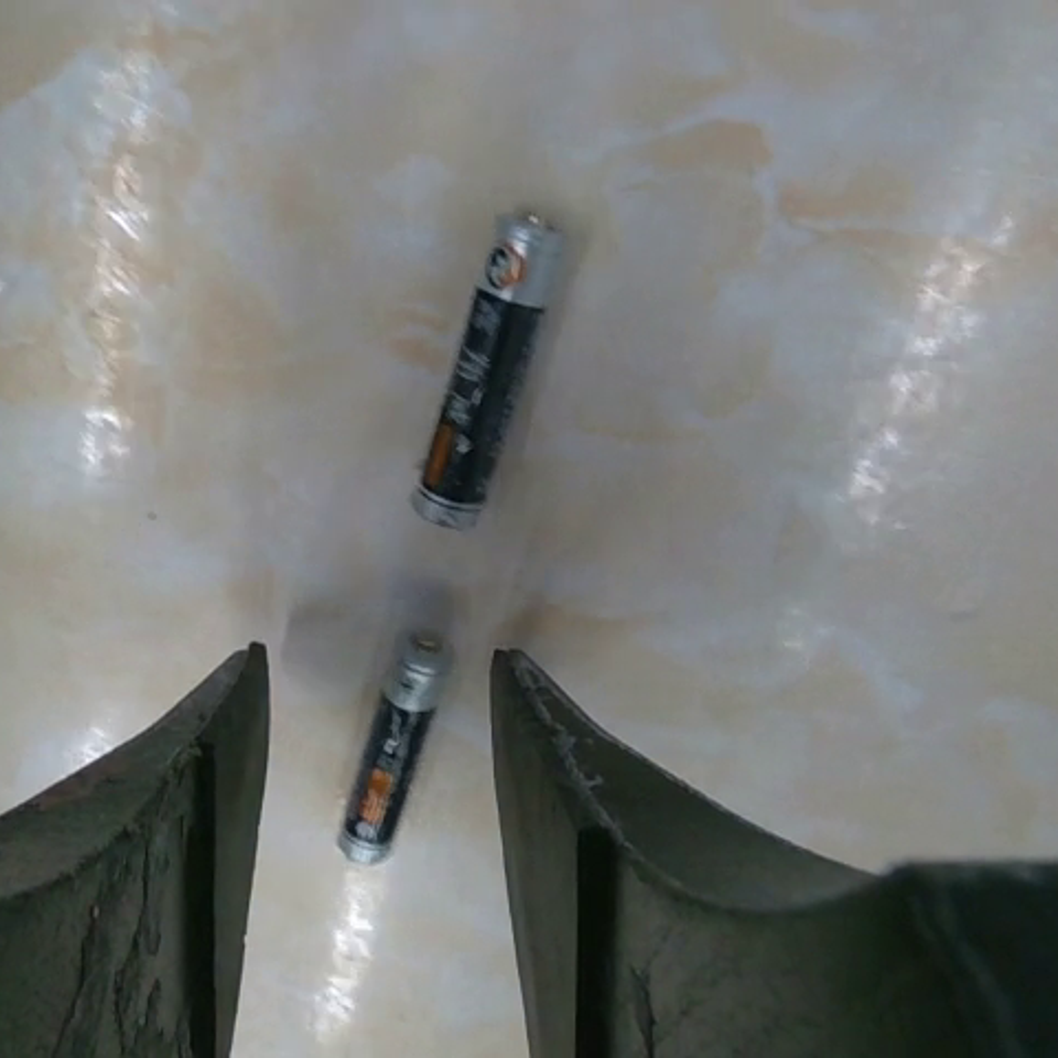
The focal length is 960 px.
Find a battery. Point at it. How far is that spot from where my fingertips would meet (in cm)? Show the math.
Where the fingertips would meet: pixel (378, 667), depth ≈ 14.9 cm
Battery: pixel (523, 258), depth ≈ 12.1 cm
Ahead = object depth - fingertip depth = 12.1 - 14.9 = -2.8 cm
Right of the fingertips ≈ 1.9 cm
Down from the fingertips ≈ -5.5 cm
Total distance = sqrt(ahead^2 + right^2 + down^2) = sqrt((-2.8)^2 + 1.9^2 + (-5.5)^2) = 6.5 cm
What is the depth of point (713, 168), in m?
0.119
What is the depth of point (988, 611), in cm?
13.6
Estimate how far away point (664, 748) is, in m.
0.154
